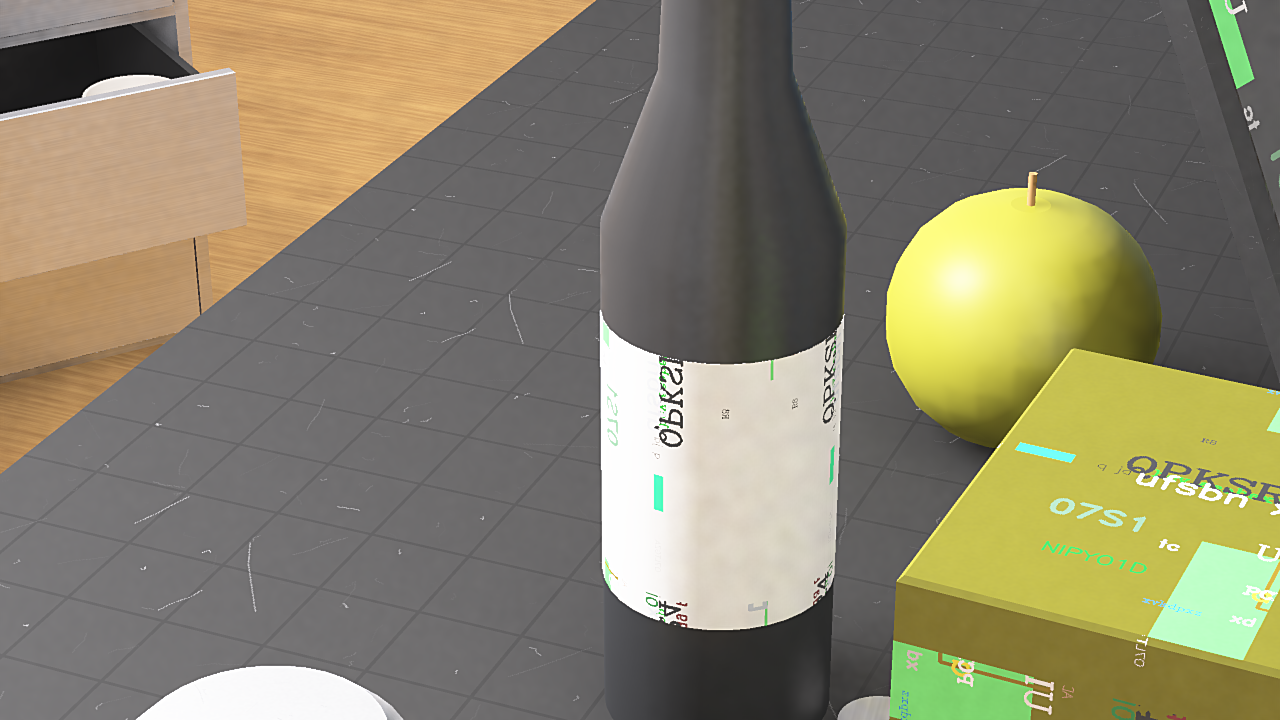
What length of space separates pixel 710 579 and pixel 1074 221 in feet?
0.66

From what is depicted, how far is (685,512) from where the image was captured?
651 mm

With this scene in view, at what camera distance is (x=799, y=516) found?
658 mm

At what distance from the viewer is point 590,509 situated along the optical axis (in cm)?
79.5

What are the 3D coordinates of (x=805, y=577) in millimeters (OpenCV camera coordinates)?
(42, 55, 669)

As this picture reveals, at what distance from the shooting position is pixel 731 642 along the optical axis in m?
0.67

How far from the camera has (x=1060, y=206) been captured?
802 millimetres

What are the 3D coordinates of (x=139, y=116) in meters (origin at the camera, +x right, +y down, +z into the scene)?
(-0.406, -0.197, 2.161)

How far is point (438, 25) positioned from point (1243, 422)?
2806 millimetres

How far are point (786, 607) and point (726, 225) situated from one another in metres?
0.11

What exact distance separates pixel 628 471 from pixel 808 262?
7.3 centimetres

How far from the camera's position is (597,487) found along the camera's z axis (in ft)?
2.65

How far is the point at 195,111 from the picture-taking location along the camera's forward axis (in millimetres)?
2185

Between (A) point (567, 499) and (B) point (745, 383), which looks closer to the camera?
(B) point (745, 383)

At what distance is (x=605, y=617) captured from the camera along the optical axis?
69.3 centimetres

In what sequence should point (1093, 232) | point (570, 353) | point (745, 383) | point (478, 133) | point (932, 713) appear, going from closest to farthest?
point (932, 713) → point (745, 383) → point (1093, 232) → point (570, 353) → point (478, 133)

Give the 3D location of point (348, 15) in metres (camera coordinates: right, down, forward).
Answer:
(-0.348, -0.411, 3.179)

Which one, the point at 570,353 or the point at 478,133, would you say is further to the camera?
the point at 478,133

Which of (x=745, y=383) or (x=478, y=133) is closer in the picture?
(x=745, y=383)

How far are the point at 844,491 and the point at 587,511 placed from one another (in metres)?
0.08

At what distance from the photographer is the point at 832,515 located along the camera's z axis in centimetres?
67.3

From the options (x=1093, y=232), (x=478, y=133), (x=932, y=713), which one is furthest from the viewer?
(x=478, y=133)

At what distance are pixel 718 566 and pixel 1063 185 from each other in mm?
392
